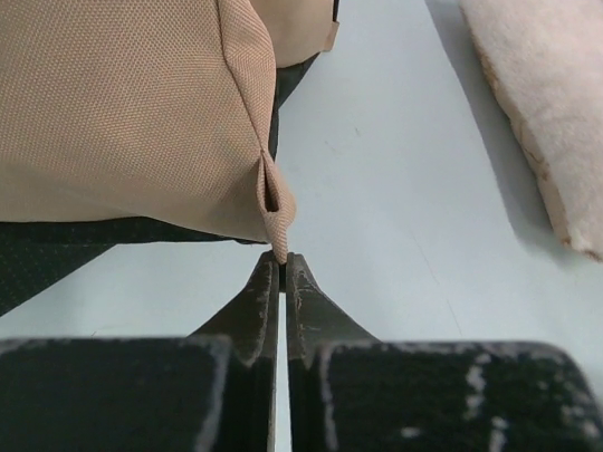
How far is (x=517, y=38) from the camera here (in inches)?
19.08

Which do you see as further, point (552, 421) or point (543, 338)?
point (543, 338)

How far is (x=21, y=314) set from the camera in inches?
11.23

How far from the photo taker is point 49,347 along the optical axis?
3.5cm

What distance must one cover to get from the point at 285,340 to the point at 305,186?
0.314m

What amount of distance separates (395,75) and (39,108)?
17.43 inches

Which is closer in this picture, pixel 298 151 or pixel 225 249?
pixel 225 249

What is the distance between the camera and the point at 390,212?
16.60 inches

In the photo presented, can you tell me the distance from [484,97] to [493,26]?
3.21 inches

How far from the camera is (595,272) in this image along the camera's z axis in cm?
48.6

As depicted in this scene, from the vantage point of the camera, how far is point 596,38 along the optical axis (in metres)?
0.502

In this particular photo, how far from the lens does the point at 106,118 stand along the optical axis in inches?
4.96

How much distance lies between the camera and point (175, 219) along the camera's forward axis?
14.9 centimetres

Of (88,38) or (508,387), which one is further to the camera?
(88,38)

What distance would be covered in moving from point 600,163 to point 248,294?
43.9cm

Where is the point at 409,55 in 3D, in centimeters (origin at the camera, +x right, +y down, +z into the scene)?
(13.0, -20.6, 52.1)

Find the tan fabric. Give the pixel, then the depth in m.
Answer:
(97, 89), 0.121 m

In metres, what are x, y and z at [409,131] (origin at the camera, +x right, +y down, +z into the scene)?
(0.116, -0.103, 0.472)
